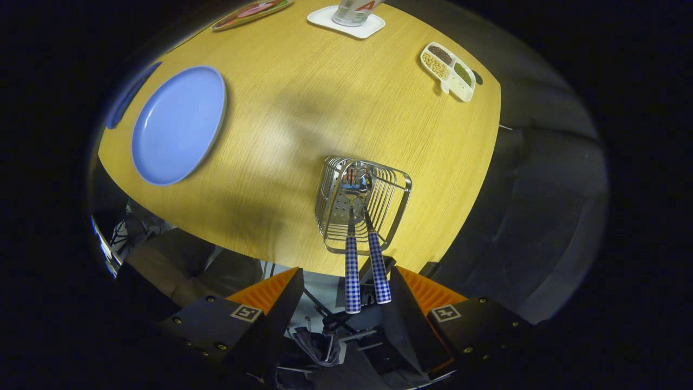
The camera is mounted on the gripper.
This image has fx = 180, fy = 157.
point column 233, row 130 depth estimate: 189 millimetres.
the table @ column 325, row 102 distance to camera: 213 millimetres.
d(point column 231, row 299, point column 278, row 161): 205 millimetres.
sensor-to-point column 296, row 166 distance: 236 millimetres.
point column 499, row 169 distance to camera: 387 millimetres.
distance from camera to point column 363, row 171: 249 millimetres.
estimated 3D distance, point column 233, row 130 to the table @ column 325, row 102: 138 millimetres.
